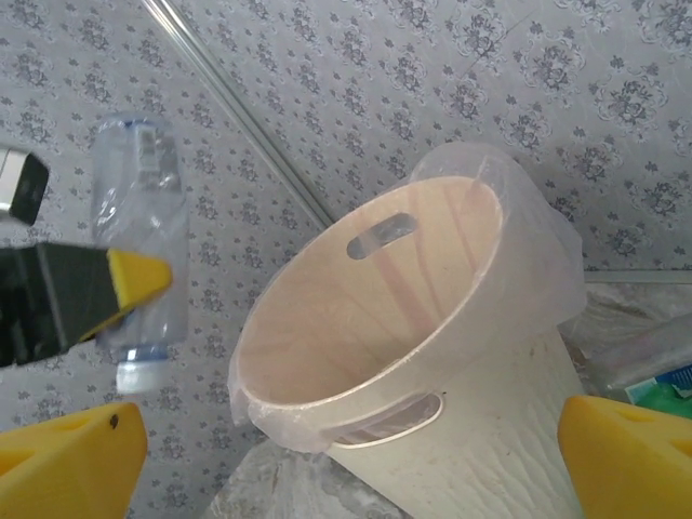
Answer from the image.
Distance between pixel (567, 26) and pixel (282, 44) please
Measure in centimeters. 41.4cm
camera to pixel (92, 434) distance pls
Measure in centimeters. The camera is 7.7cm from pixel (92, 434).
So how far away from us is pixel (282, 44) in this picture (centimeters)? Depth: 65.8cm.
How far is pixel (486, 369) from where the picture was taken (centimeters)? Close to 26.9cm.
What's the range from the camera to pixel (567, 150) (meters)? Depth: 0.514m.
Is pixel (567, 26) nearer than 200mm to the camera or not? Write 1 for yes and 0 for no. 0
